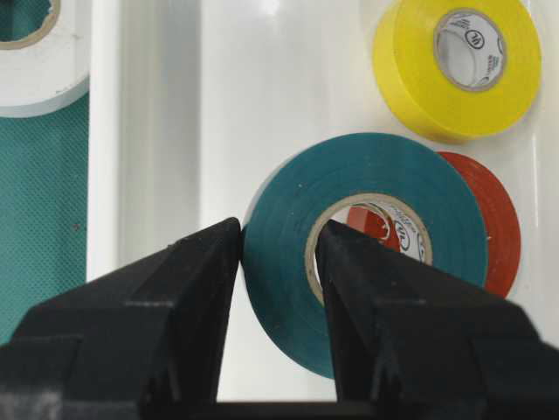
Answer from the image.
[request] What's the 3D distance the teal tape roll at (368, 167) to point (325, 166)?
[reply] approx. 0.5 in
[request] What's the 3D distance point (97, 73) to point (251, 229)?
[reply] approx. 3.0 in
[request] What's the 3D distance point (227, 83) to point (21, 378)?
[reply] approx. 6.7 in
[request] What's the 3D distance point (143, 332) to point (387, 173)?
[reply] approx. 3.6 in
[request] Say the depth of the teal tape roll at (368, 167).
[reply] approx. 6.0 in
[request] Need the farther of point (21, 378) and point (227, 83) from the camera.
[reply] point (227, 83)
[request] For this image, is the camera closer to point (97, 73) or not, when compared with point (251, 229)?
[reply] nope
